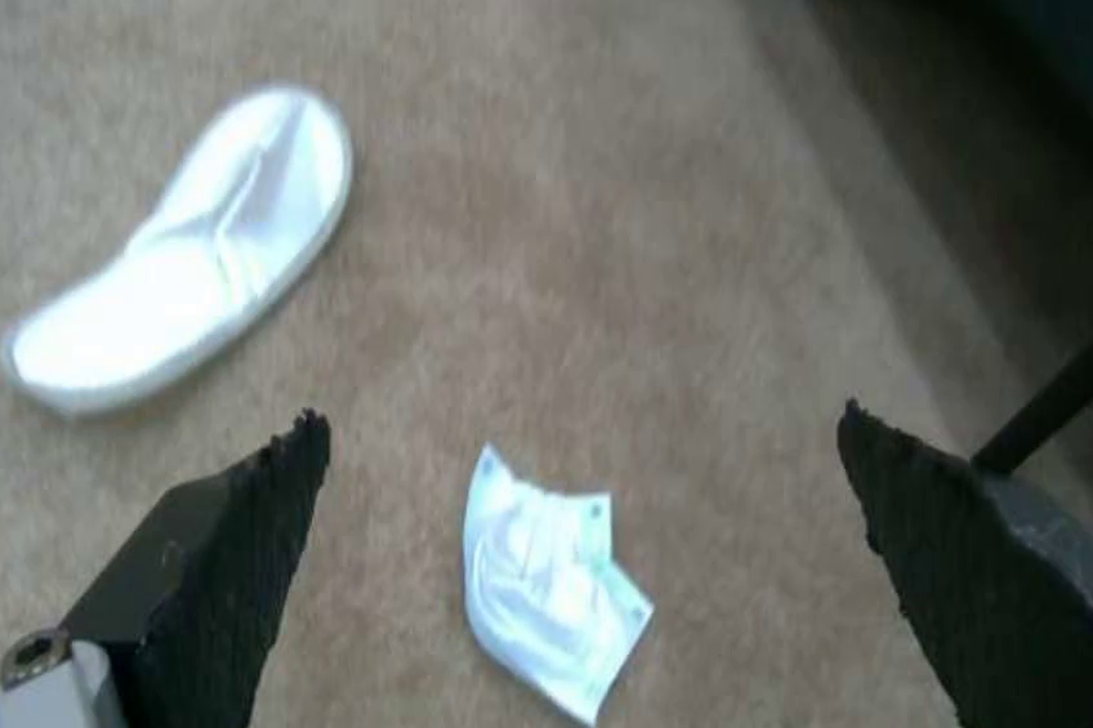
### the white wrapper, width
[metres] Format: JSON
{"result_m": 0.110}

